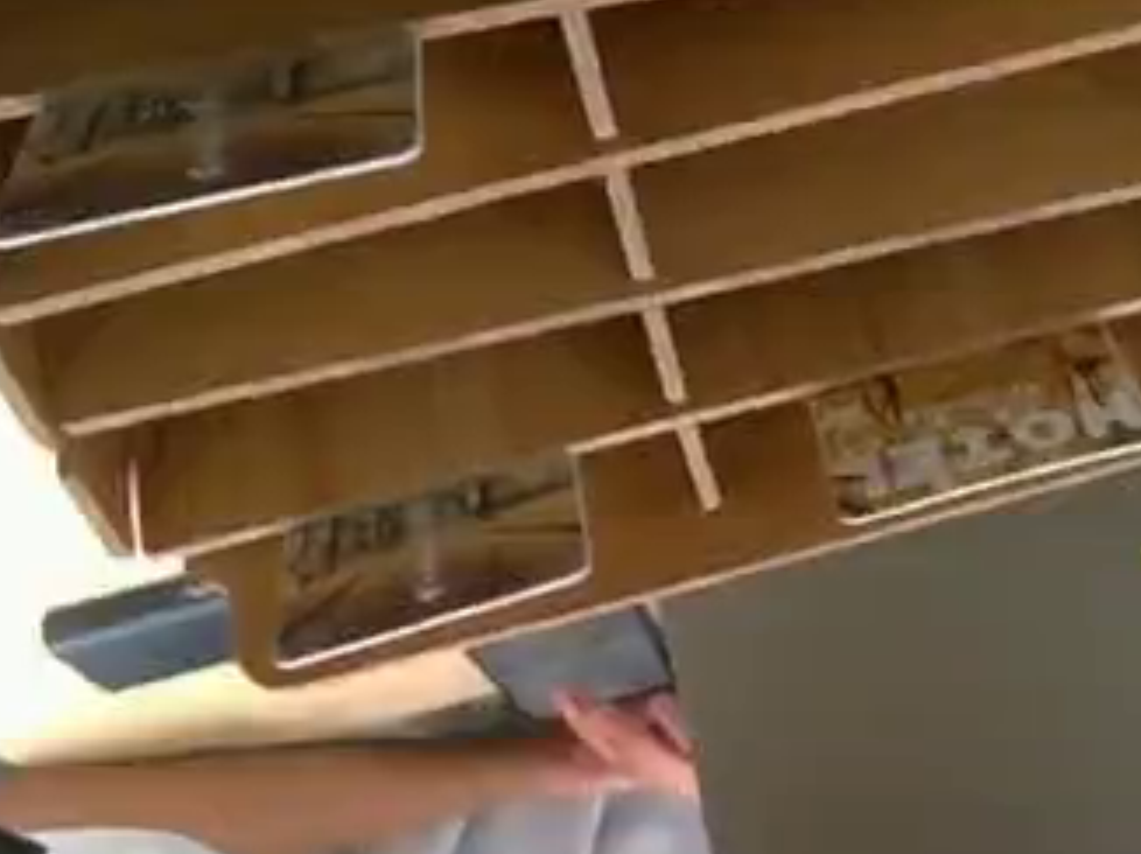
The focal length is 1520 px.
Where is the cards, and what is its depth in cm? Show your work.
Pixel: (208, 127)
Edge pixels: (2, 177), (419, 88)
Size in the image = sqrt((419 - 2)^2 + (177 - 88)^2) = 426 px
True size ≈ 5.6 cm
Distance from the camera = focal length * true size / size in the image = 1520 * 5.6 / 426 = 20.0 cm
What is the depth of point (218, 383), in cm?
24.3
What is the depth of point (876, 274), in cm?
26.9
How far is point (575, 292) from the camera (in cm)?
24.5
